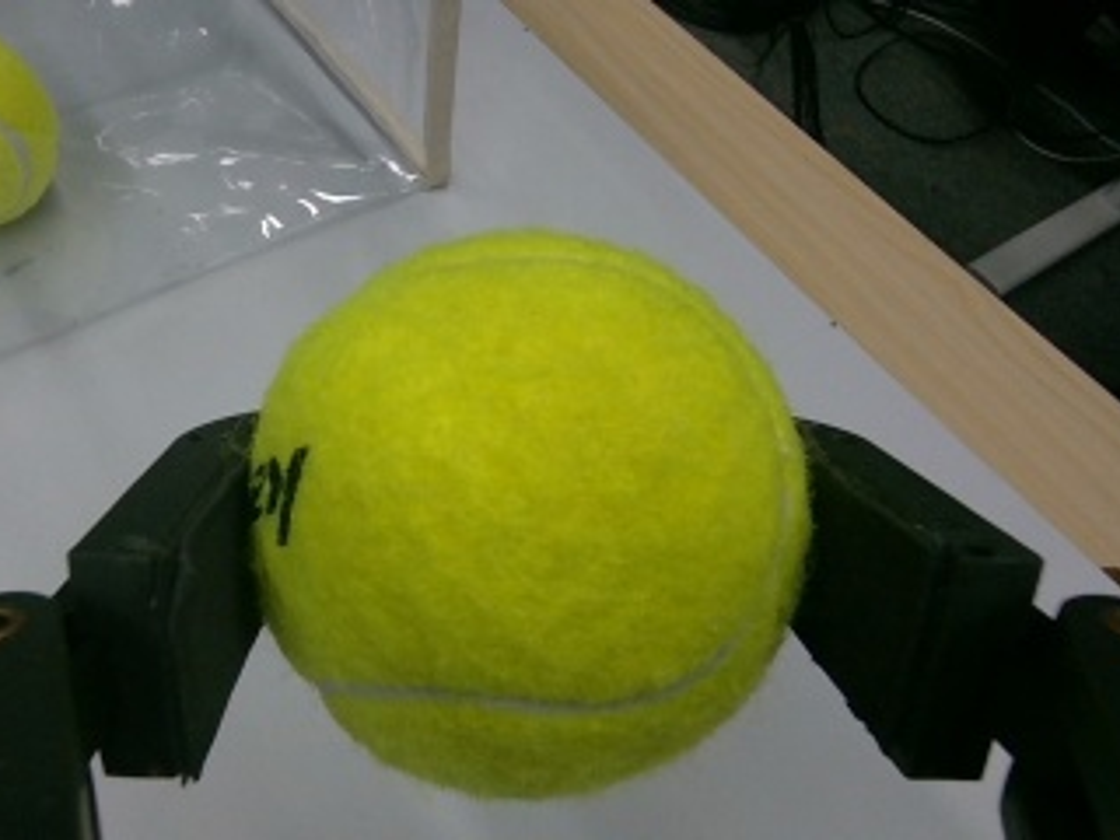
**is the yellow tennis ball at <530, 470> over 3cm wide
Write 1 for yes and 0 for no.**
1

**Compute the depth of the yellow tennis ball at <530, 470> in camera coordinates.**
About 7.1cm.

